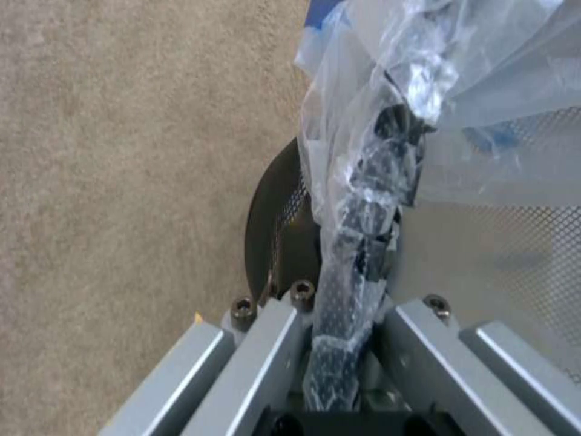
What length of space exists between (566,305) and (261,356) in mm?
234

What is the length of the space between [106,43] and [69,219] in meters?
0.164

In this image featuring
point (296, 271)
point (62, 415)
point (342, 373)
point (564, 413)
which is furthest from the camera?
point (62, 415)

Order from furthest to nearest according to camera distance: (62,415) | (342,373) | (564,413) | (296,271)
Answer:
(62,415), (296,271), (342,373), (564,413)

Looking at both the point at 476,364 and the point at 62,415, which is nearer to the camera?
the point at 476,364

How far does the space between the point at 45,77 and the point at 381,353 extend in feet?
1.396

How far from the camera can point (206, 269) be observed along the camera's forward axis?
0.362m

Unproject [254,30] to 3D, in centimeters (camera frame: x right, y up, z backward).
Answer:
(-4.9, 19.1, -39.3)

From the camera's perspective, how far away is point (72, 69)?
0.342 metres

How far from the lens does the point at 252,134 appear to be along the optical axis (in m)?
0.383

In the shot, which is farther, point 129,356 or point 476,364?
point 129,356

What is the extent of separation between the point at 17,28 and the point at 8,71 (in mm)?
39

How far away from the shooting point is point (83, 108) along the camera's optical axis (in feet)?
1.122

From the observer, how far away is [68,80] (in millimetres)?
340

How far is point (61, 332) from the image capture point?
32.5cm

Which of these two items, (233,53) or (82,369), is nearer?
(82,369)

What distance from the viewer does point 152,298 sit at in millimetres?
347

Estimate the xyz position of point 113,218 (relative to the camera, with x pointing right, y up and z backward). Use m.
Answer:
(-0.209, 0.001, -0.342)

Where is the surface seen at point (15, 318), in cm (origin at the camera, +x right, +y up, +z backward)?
(-30.2, -8.1, -31.6)

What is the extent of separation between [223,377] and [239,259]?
308mm

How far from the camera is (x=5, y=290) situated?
0.316m

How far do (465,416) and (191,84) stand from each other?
1.253ft

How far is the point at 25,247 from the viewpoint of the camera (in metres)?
0.322
